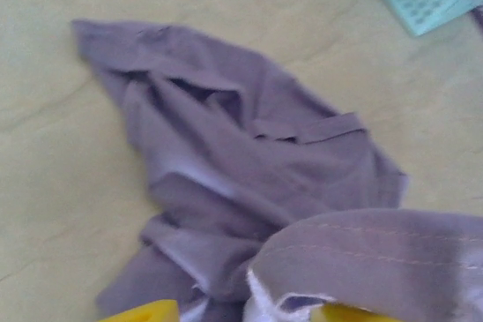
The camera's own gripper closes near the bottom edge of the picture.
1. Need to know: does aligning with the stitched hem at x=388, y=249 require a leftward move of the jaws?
nope
